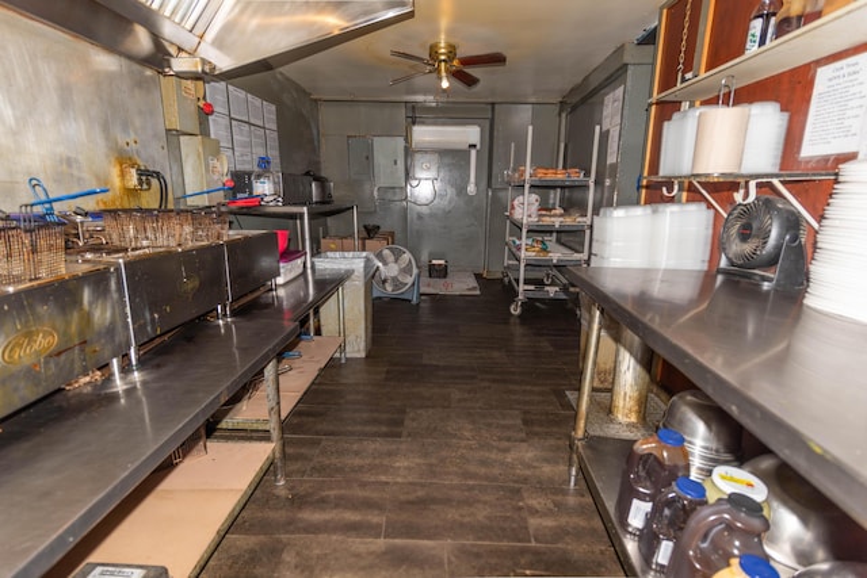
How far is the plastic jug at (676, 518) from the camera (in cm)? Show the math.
Opposite edges: (696, 480), (645, 565)
Real size ≈ 23.9 cm
Size in pixels = √((696 - 645)² + (565 - 480)²) = 99 px
Focal length ≈ 420 px
Depth = focal length · real size / size in pixels = 420 · 23.9 / 99 = 101.4 cm
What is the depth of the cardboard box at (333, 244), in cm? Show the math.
Opposite edges: (320, 239), (348, 238)
Real size ≈ 30.2 cm
Size in pixels = √((348 - 320)² + (239 - 238)²) = 28 px
Depth = focal length · real size / size in pixels = 420 · 30.2 / 28 = 453.0 cm
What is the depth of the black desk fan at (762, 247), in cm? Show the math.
Opposite edges: (762, 194), (762, 283)
Real size ≈ 27.7 cm
Size in pixels = 283 - 194 = 89 px
Depth = focal length · real size / size in pixels = 420 · 27.7 / 89 = 130.7 cm
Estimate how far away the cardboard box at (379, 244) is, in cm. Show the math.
Opposite edges: (364, 247), (392, 240)
Real size ≈ 32.2 cm
Size in pixels = √((392 - 364)² + (247 - 240)²) = 29 px
Depth = focal length · real size / size in pixels = 420 · 32.2 / 29 = 466.3 cm
